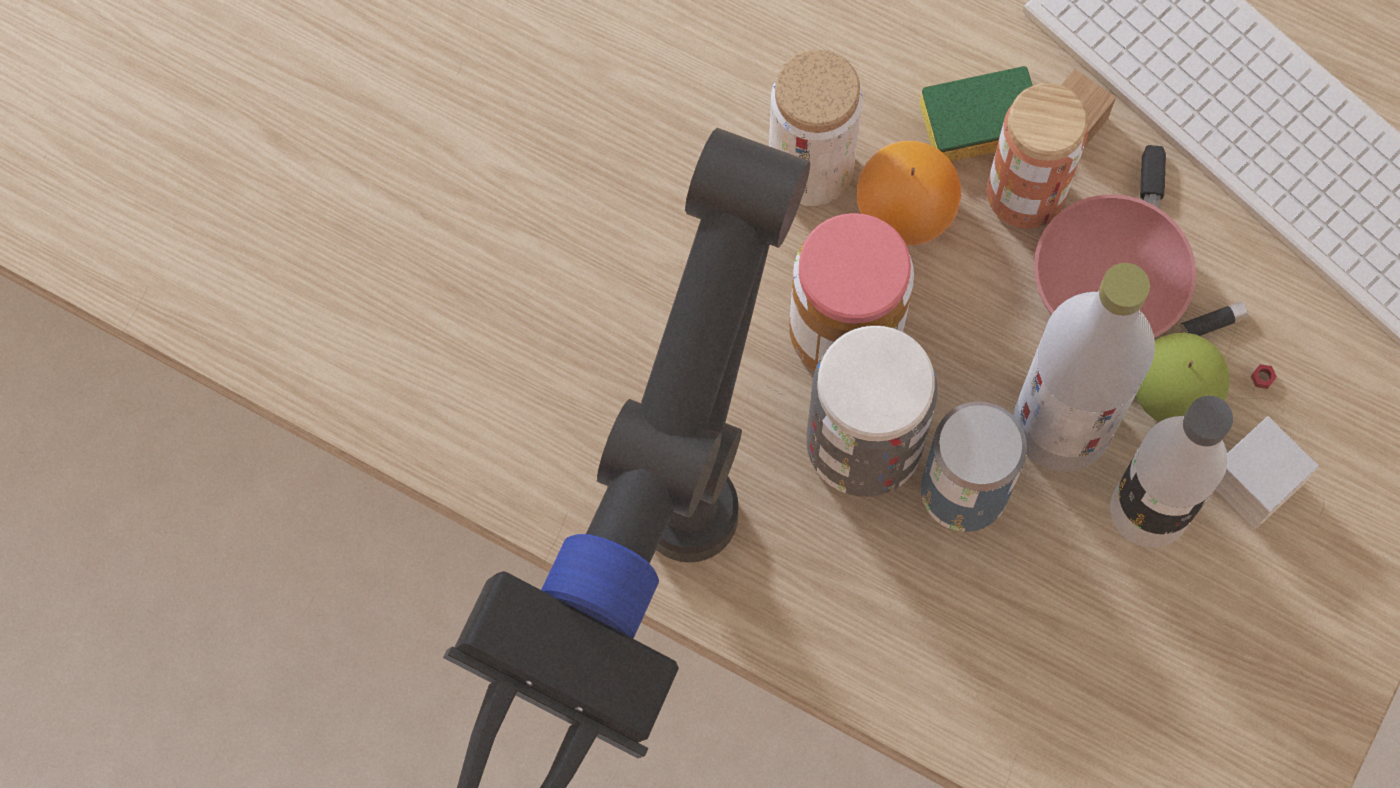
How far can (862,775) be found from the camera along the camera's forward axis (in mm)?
2341

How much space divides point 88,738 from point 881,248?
43.06 inches

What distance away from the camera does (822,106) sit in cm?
171.4

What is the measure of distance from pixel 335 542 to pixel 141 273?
2.071ft

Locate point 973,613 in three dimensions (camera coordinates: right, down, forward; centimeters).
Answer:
(20.3, 16.3, 175.2)

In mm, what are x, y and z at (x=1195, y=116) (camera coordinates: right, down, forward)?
(389, -218, 1855)

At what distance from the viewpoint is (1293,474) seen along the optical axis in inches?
68.07

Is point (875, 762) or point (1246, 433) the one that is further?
point (875, 762)

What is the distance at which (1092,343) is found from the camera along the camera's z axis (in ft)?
5.16

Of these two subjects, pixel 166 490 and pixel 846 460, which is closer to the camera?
pixel 846 460

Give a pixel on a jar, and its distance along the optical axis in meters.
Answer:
[1037, 155], 1.716 meters

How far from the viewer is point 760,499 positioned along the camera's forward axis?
1.78 m

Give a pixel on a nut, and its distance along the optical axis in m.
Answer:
(1266,370), 1.803 m

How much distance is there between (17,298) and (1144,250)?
4.141 feet

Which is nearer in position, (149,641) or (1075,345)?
(1075,345)

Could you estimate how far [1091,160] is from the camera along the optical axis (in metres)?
1.86

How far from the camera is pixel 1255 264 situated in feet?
6.02

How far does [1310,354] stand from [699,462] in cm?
61.2

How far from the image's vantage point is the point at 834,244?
169.3cm
